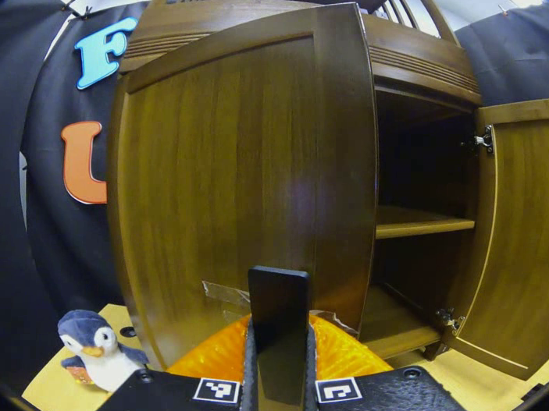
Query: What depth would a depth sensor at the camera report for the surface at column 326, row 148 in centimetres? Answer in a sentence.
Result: The surface at column 326, row 148 lies at roughly 13.7 centimeters from the camera.
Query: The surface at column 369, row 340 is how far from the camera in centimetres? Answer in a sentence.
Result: The surface at column 369, row 340 has a depth from the camera of 40.8 centimeters.
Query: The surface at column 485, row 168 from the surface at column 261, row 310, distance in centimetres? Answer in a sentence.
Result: Between the surface at column 485, row 168 and the surface at column 261, row 310, the distance is 39.0 centimeters.
